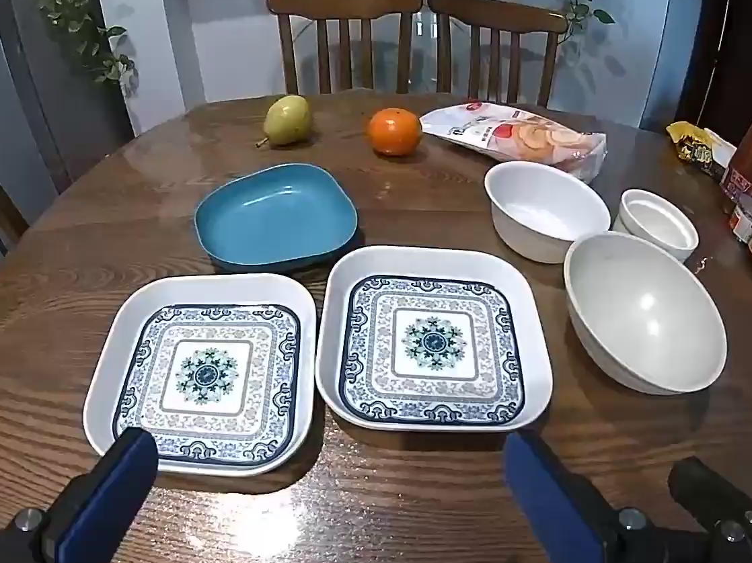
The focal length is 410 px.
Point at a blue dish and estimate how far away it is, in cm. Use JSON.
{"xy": [277, 224], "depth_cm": 35.7}
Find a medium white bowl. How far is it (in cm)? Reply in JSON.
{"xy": [546, 209], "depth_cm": 35.1}
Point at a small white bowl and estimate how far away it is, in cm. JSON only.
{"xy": [656, 224], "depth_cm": 29.8}
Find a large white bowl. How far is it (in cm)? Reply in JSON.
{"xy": [643, 320], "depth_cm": 26.3}
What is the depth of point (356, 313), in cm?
29.1
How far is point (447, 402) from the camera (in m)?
0.243
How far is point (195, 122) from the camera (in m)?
0.546
